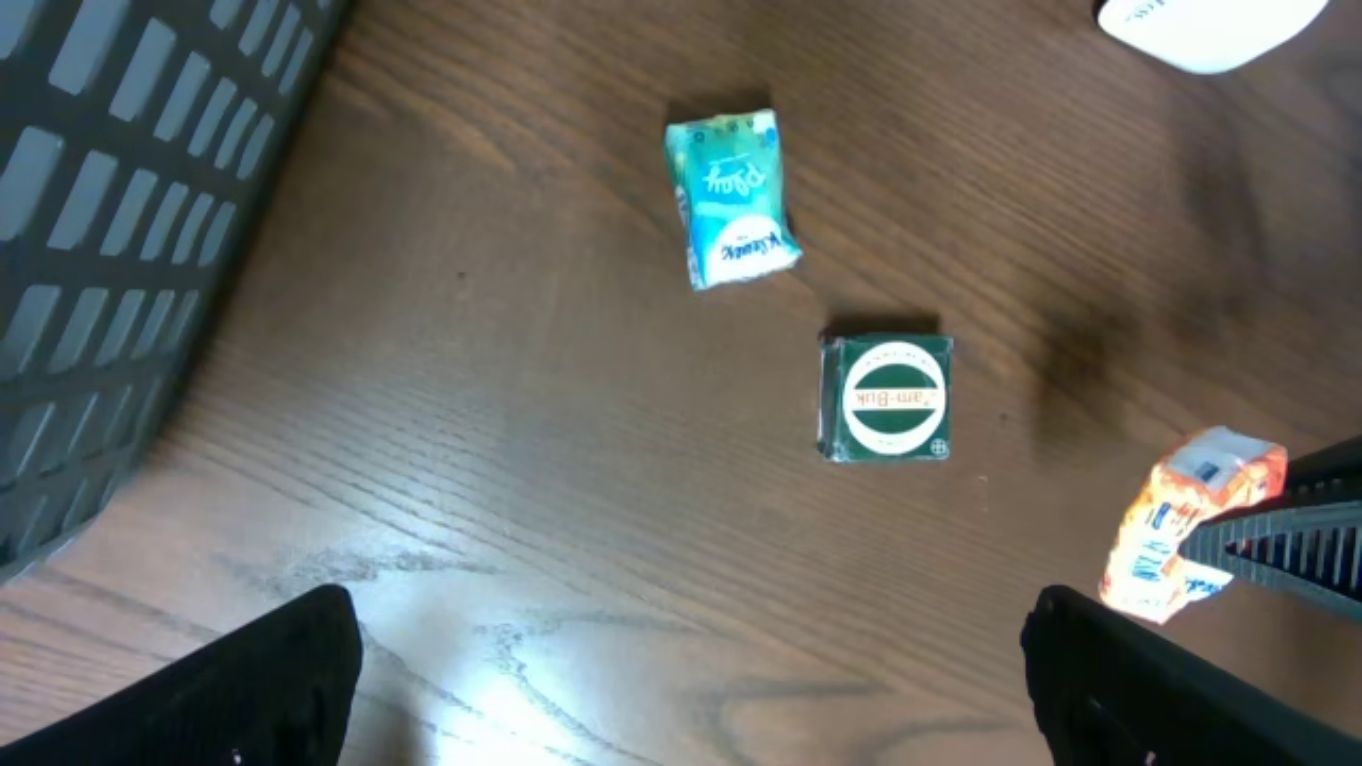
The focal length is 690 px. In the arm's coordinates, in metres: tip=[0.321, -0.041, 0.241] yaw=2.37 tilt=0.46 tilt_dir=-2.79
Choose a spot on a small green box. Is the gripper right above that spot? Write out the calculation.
Small green box: pixel (886, 371)
Spot straight below the gripper: (576, 430)
Offset right in the picture ≈ 0.150 m
Offset up in the picture ≈ 0.030 m
Picture right, in the arm's axes = (cos(yaw), sin(yaw)) = (cos(2.37), sin(2.37)) = (-0.717, 0.697)
Picture up, in the arm's axes = (-sin(yaw), cos(yaw)) = (-0.697, -0.717)
Move = offset right × picture right + offset up × picture up = 0.150 × (-0.717, 0.697) + 0.030 × (-0.697, -0.717) = (-0.128, 0.083) m
Goal = tip + move = (0.321, -0.041) + (-0.128, 0.083) = (0.193, 0.042) m
Distance to move = √((-0.128)² + 0.083²) = 0.153 m
Lined up (within 0.02 m)? 0.153 ≥ 0.02, so no
